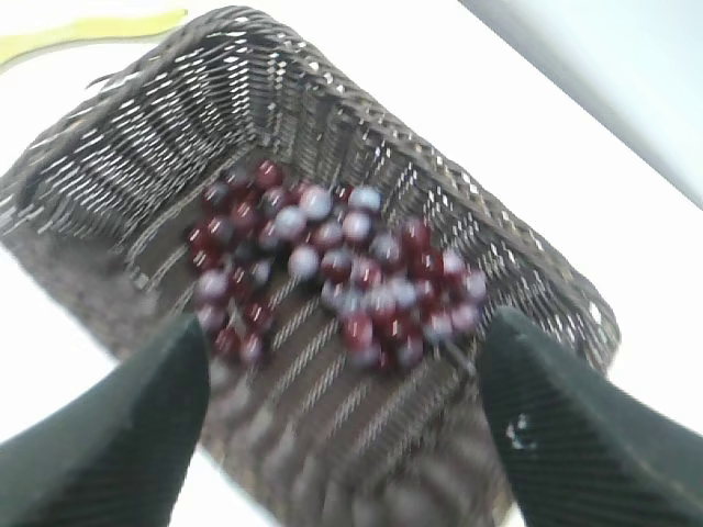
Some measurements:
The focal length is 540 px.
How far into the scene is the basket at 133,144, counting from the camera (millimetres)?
319 mm

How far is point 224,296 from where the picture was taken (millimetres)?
344 mm

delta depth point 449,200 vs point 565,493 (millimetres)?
228 mm

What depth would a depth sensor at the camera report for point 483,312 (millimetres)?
335 mm

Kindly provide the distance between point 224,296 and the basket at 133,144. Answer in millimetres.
107 mm

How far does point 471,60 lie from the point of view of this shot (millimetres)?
418 mm

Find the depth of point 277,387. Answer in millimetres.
339 mm

